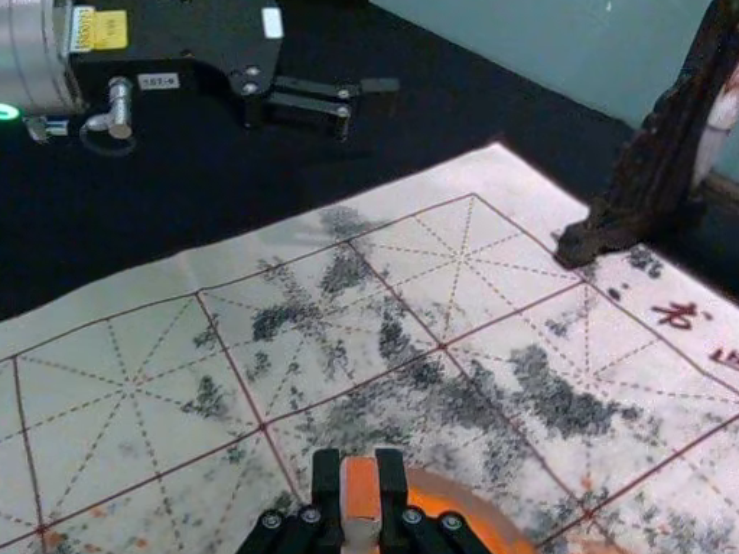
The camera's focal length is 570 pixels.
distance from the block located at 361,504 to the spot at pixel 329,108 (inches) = 7
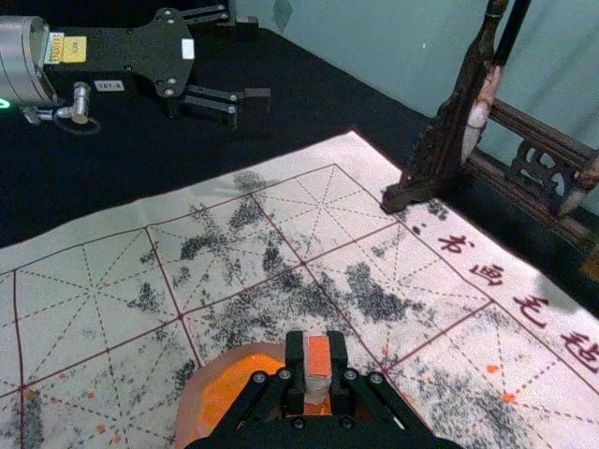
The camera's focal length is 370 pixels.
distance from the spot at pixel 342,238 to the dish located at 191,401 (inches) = 7
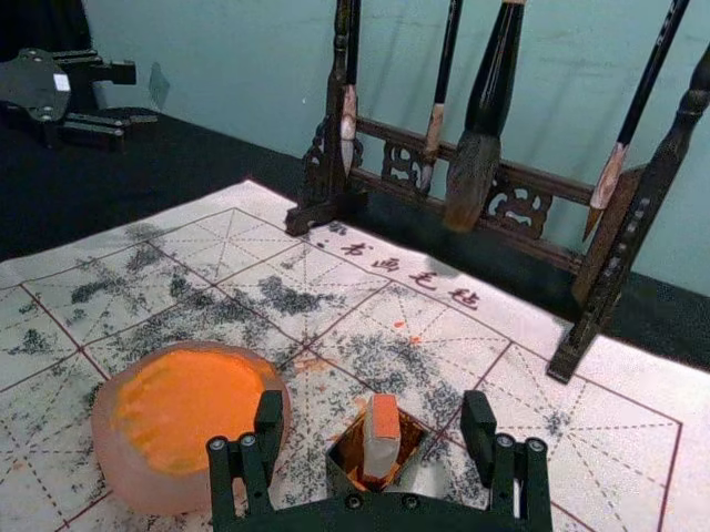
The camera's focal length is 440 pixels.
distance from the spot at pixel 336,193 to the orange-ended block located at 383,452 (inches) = 12
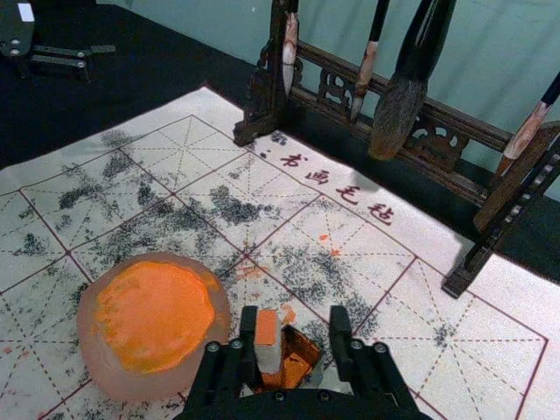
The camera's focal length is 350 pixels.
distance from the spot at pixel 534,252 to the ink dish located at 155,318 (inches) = 12
